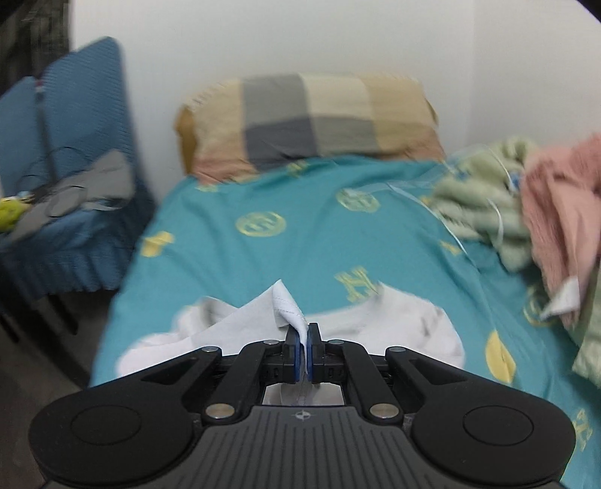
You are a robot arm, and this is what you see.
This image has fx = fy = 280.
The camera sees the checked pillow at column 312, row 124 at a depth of 23.8 in.
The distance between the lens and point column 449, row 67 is 30.0 in.
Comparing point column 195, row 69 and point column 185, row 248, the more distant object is point column 195, row 69.
